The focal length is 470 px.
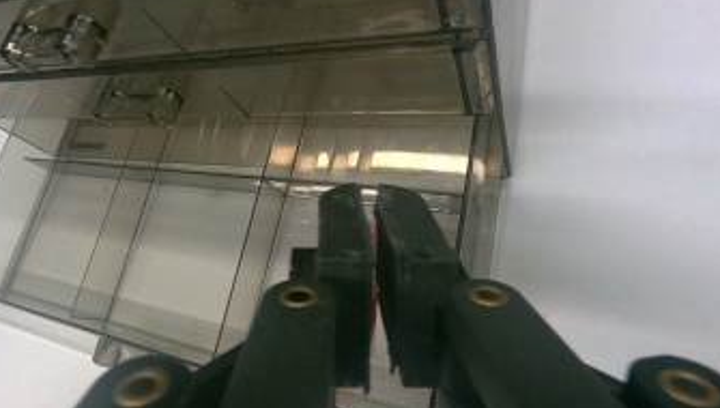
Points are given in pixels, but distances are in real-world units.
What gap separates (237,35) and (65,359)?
0.543ft

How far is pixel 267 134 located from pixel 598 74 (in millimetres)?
124

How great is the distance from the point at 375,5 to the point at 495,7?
0.078 feet

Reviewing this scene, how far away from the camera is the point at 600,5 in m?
0.169

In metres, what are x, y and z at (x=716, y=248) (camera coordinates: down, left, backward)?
(0.012, -0.096, -0.132)

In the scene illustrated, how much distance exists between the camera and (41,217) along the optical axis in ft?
0.740

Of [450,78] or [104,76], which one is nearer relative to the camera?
[450,78]

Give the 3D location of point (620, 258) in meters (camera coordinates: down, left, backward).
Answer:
(0.016, -0.074, -0.139)

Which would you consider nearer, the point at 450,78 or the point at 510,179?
the point at 450,78

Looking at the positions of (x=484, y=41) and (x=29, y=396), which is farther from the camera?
(x=29, y=396)

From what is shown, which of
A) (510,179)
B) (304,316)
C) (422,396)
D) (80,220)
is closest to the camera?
(304,316)

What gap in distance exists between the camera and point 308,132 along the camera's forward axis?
0.619 feet

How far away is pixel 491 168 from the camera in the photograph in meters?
0.145

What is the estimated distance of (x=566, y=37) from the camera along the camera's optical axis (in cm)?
16.9

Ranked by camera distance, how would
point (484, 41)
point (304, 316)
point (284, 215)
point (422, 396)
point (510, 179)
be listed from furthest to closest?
point (284, 215), point (510, 179), point (422, 396), point (484, 41), point (304, 316)

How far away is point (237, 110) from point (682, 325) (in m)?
0.141

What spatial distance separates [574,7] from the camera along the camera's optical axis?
0.173 m

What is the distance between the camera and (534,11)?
0.581 feet

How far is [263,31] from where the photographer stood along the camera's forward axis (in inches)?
4.27

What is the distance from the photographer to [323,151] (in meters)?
0.184

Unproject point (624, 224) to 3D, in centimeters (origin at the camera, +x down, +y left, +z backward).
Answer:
(0.6, -7.7, -14.2)

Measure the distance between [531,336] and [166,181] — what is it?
18.3 cm

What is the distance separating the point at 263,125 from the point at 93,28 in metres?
0.086
